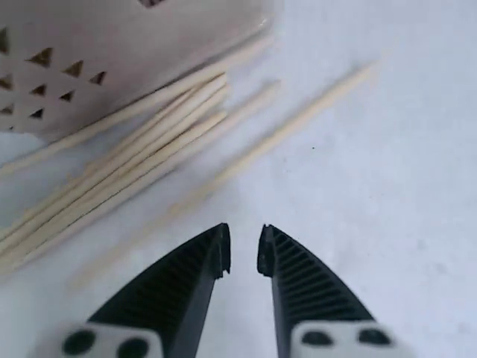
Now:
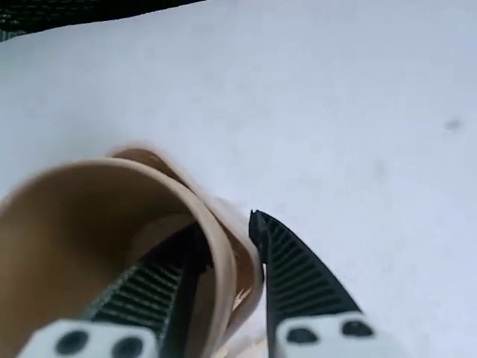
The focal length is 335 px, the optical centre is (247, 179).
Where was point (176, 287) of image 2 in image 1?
on the gripper
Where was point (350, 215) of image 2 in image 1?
out of view
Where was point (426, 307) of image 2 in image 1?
out of view
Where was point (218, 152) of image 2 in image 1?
out of view
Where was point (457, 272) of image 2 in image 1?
out of view
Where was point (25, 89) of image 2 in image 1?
out of view
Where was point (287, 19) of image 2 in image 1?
out of view
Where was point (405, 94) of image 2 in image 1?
out of view
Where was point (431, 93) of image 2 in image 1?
out of view
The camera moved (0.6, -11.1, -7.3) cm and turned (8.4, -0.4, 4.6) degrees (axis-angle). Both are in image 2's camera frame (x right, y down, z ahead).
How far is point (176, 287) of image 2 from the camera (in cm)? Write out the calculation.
In image 1: it moves with the camera, so can't triangulate
Estimated depth ≈ 9.4 cm
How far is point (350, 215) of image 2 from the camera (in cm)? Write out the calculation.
In image 1: out of view, so can't triangulate
Estimated depth ≈ 23.7 cm
